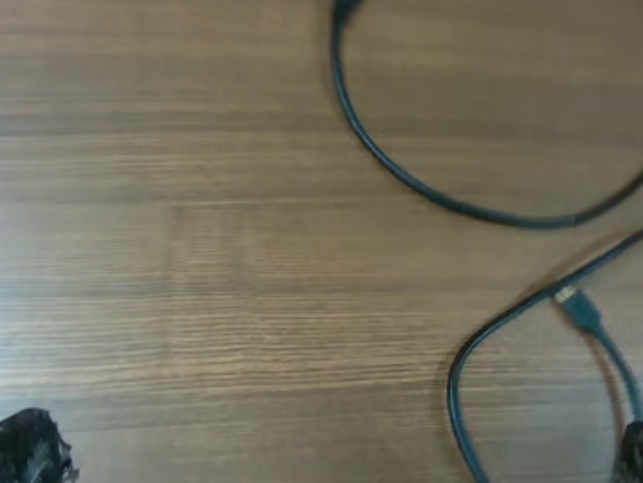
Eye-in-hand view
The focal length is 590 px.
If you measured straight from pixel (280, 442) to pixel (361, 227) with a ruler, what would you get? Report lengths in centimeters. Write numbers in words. Thirteen centimetres.
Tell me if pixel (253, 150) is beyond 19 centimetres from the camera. Yes.
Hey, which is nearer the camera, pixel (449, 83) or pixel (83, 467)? Pixel (83, 467).
